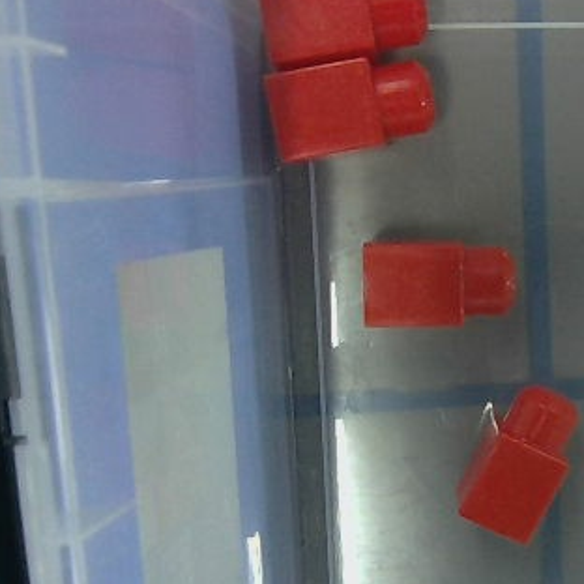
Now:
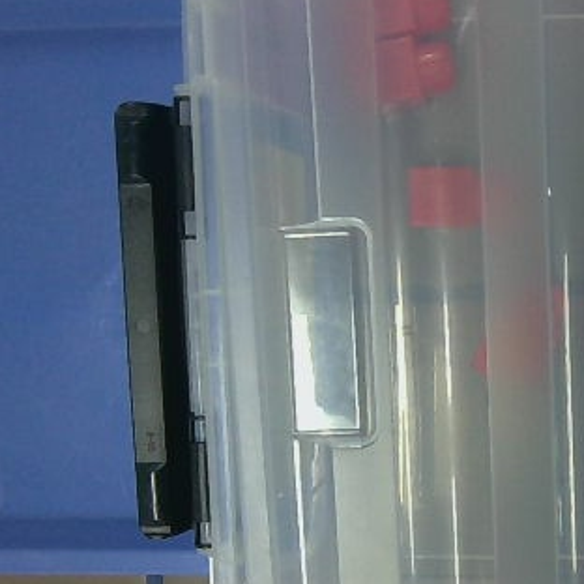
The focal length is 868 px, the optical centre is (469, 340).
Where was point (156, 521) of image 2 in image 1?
out of view
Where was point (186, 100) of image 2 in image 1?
out of view
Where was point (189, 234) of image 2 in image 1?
[19, 435]
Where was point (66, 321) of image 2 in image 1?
out of view
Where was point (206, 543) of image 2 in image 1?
out of view
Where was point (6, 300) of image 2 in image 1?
out of view
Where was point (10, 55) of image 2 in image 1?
out of view
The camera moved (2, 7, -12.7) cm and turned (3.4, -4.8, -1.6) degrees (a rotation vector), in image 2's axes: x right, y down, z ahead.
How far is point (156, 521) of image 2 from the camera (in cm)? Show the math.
In image 1: out of view, so can't triangulate
Estimated depth ≈ 34.6 cm
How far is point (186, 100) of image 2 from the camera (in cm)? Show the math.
In image 1: out of view, so can't triangulate
Estimated depth ≈ 31.9 cm
